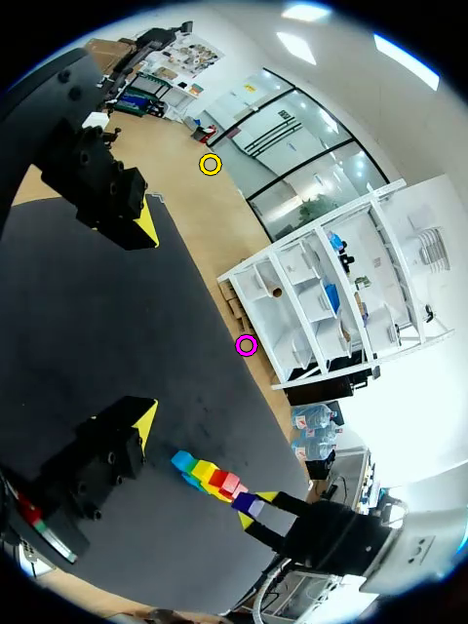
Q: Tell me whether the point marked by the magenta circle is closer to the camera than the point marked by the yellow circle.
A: Yes
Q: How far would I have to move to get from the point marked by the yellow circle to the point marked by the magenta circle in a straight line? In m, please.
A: Roughly 2.7m in a straight line.
